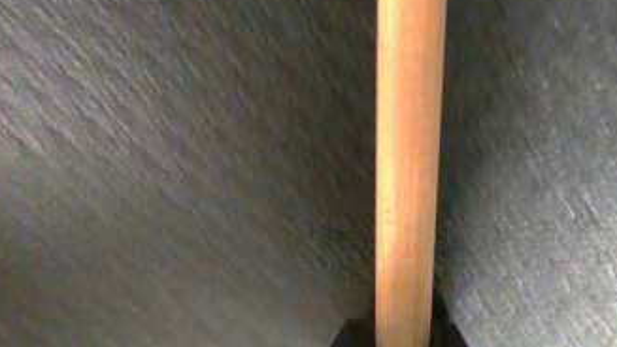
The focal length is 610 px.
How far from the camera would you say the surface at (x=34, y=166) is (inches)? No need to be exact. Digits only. 4
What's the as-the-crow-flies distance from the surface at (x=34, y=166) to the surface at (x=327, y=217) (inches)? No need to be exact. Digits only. 2
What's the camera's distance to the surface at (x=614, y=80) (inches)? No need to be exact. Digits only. 3
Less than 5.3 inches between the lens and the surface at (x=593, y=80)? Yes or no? yes
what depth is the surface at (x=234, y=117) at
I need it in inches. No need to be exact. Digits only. 4
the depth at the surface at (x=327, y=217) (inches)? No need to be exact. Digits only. 4
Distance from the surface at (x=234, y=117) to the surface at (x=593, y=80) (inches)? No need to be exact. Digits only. 2
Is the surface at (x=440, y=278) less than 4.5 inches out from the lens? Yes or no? yes
